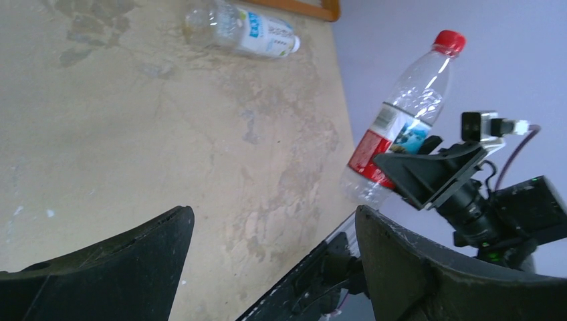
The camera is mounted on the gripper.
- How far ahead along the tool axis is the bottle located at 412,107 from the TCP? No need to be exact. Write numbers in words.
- One hundred eighty-five millimetres.
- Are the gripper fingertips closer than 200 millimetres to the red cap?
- No.
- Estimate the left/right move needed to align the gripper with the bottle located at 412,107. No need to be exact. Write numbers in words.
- One hundred fifty millimetres to the right.
